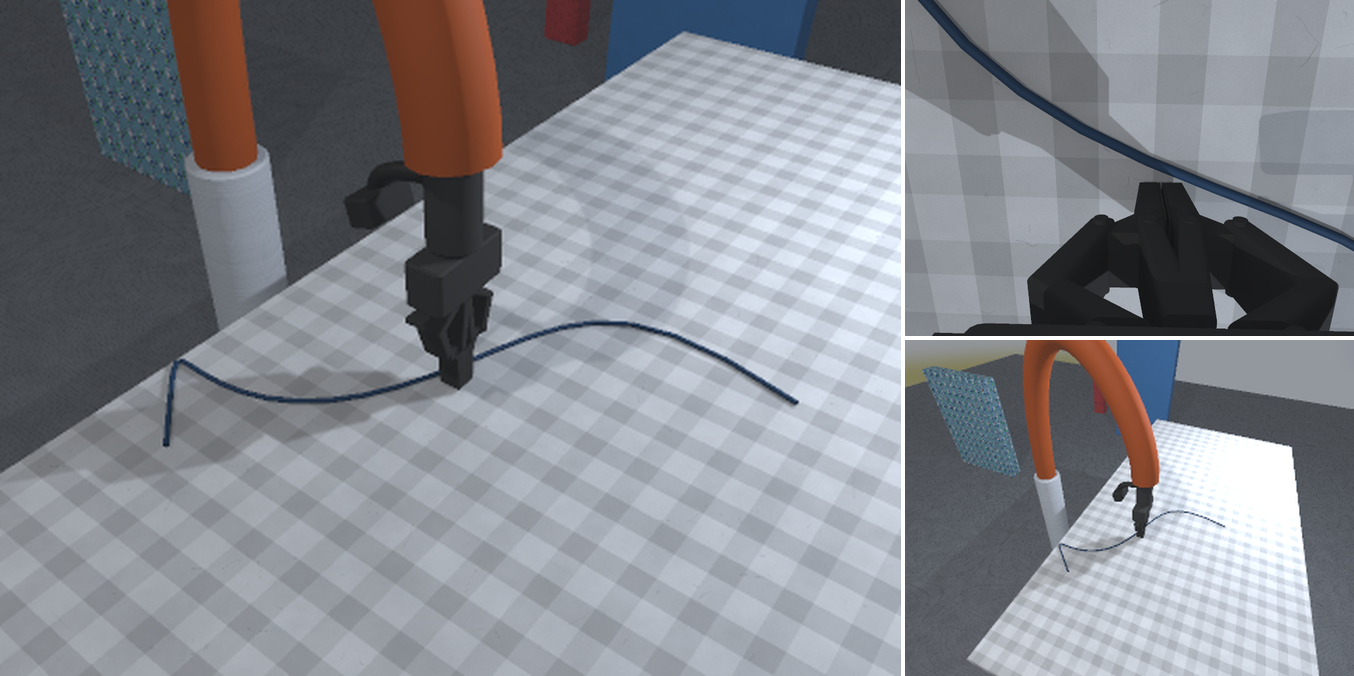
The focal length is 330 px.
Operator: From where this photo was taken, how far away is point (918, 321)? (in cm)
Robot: Maybe 17.4 cm.
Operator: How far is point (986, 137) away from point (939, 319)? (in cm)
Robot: Looks like 10.6 cm.
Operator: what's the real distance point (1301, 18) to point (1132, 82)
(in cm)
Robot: 6.8 cm or so.
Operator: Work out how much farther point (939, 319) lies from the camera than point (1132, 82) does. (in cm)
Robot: Approximately 4.0 cm.
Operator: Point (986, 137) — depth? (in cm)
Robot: I'd estimate 14.2 cm.
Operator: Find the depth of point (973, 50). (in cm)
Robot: The depth is 12.7 cm.
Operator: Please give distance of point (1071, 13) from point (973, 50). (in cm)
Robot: Straight line: 4.1 cm.
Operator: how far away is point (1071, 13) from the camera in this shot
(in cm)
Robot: About 12.6 cm from the camera.
